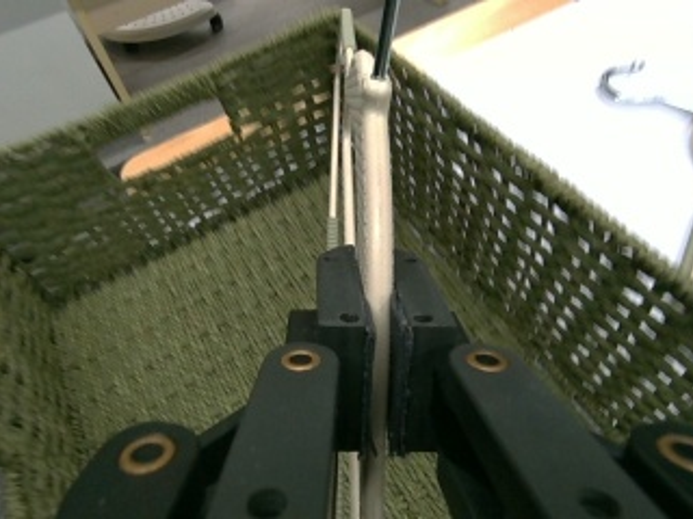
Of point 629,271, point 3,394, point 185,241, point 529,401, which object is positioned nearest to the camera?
point 529,401

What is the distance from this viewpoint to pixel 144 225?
31.9 centimetres

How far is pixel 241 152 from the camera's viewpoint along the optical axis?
322mm

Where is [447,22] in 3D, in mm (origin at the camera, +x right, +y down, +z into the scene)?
(113, -269, 537)

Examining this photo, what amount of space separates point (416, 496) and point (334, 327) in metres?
0.192

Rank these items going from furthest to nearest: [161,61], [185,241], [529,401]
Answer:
[161,61] > [185,241] > [529,401]

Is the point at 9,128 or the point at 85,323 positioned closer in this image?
the point at 85,323

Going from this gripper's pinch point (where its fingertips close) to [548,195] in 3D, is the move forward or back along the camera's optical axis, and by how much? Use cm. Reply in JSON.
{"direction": "forward", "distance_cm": 8.5}

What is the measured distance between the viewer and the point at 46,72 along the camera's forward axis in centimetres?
114.1

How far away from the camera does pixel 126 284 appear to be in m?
0.323

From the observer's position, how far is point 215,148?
1.013 feet

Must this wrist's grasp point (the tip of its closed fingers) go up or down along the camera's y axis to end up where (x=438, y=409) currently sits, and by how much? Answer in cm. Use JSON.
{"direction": "down", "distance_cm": 1.8}

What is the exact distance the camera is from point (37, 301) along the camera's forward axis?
0.295 metres

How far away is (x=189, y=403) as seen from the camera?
0.272 meters

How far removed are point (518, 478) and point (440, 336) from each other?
1.22 inches

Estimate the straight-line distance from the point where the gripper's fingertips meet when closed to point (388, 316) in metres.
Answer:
0.023

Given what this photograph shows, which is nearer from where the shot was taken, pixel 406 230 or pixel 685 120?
pixel 406 230

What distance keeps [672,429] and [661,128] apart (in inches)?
15.48

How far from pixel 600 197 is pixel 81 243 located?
358mm

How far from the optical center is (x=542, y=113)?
401 millimetres

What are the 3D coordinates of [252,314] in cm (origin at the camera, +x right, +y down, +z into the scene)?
(-6.2, 3.6, 30.3)

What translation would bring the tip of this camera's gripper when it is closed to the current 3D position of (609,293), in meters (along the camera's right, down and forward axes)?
(0.104, 0.006, 0.082)

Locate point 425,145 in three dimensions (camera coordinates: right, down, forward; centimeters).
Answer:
(4.4, -6.5, 27.1)

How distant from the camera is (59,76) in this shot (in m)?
1.165

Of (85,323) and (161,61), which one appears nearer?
(85,323)

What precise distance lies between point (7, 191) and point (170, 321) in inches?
4.76

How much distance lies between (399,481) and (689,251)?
0.232m
